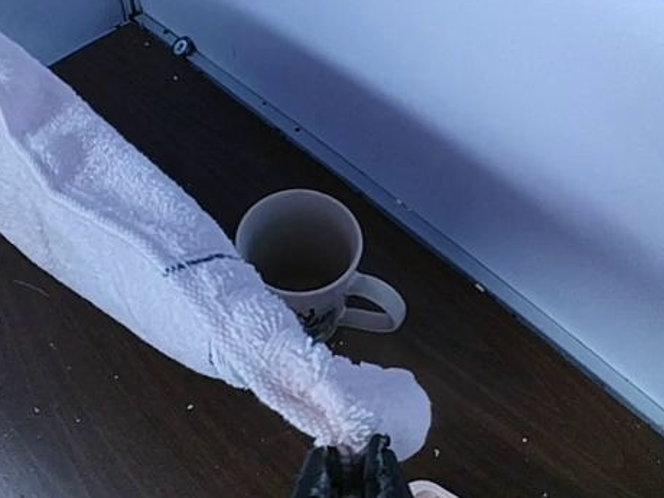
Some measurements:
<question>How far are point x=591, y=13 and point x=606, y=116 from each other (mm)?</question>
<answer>78mm</answer>
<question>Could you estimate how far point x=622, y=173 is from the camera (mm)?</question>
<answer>Looks like 329mm.</answer>
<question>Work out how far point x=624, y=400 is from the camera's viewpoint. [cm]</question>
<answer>Roughly 43.4cm.</answer>
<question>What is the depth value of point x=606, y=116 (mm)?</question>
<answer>It's about 311mm away.</answer>
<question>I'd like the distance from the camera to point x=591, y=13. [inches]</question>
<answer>About 10.7in from the camera.</answer>
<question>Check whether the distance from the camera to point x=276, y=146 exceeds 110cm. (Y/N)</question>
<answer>N.</answer>
